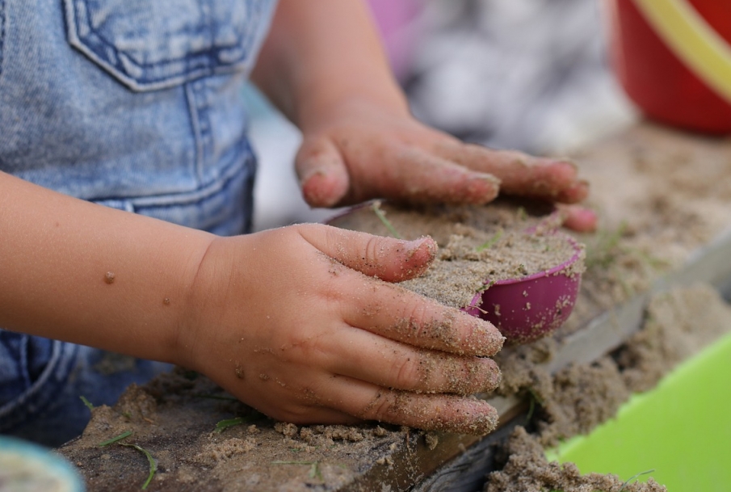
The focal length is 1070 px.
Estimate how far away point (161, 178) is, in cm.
45.9
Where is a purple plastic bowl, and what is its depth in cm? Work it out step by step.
Position in the image: (531, 301)
Edge pixels: (489, 321), (581, 275)
Size in pixels = √((581 − 489)² + (321 − 275)²) = 103 px
Real size ≈ 3.7 cm
Depth = focal length × real size / size in pixels = 1070 × 3.7 / 103 = 38.4 cm
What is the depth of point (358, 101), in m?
0.506
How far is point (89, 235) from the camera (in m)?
0.372
